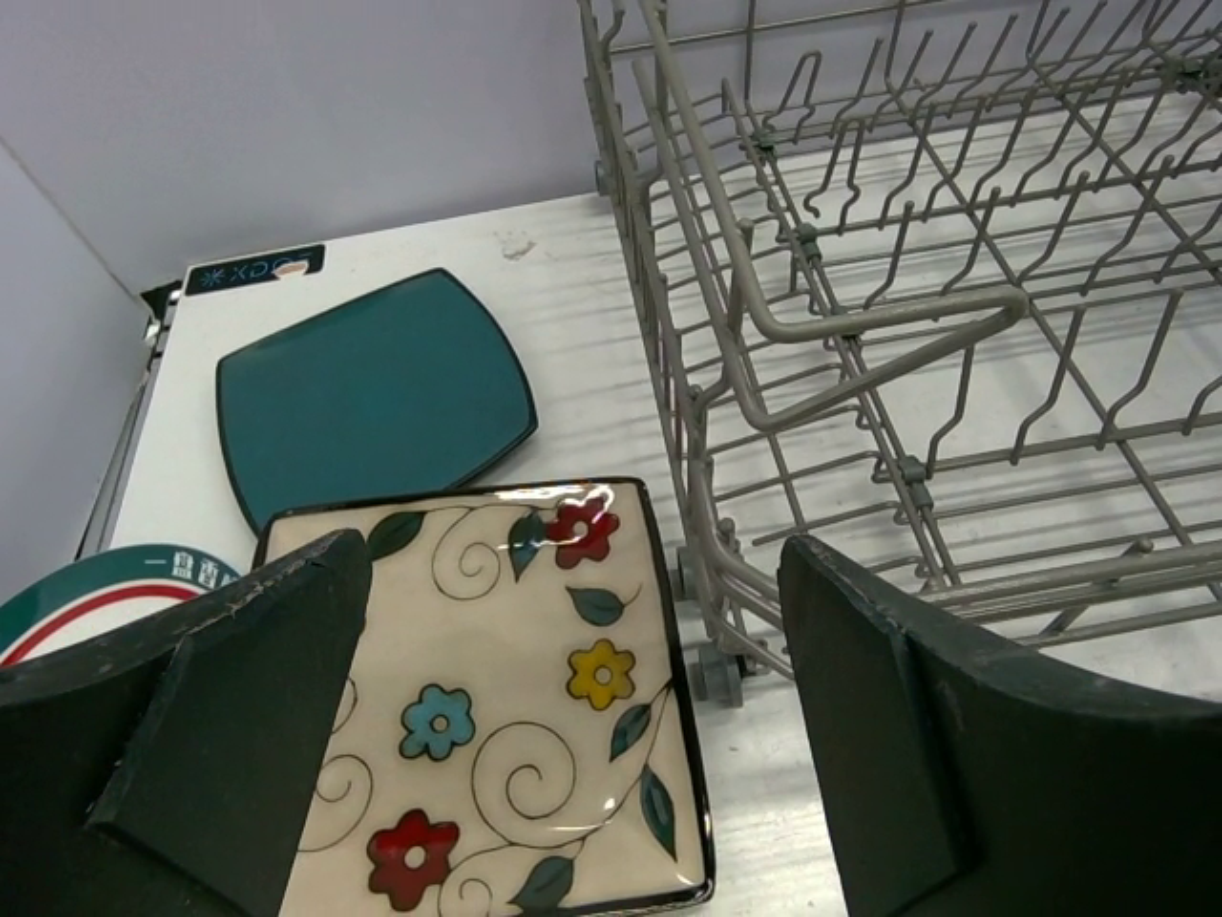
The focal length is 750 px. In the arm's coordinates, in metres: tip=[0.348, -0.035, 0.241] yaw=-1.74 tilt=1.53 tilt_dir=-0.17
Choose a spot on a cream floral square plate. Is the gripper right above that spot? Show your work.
Cream floral square plate: at (510, 772)
Going straight down, the gripper lands at: (633, 806)
Gap right in the image ≈ -0.055 m
Gap up in the image ≈ 0.015 m
Image right, in the arm's axes = (cos(yaw), sin(yaw)) = (cos(-1.74), sin(-1.74)) = (-0.168, -0.986)
Image up, in the arm's axes = (-sin(yaw), cos(yaw)) = (0.986, -0.168)
Move = gap right × image right + gap up × image up = -0.055 × (-0.168, -0.986) + 0.015 × (0.986, -0.168) = (0.024, 0.052) m
Target = tip + move = (0.348, -0.035) + (0.024, 0.052) = (0.372, 0.017) m
Length of the move = √(0.024² + 0.052²) = 0.057 m
Lined up (within 0.02 m)? 0.057 ≥ 0.02, so no
